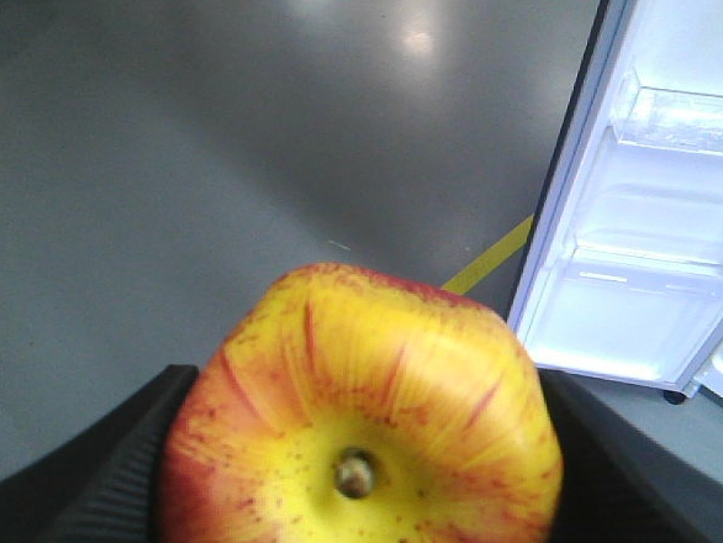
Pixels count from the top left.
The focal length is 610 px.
**Measure the straight-line distance from the apple at [357, 377] to the surface at [198, 347].**
~1.35m

**Which is more close to camera, the surface at [37, 222] or the surface at [26, 61]?**
the surface at [37, 222]

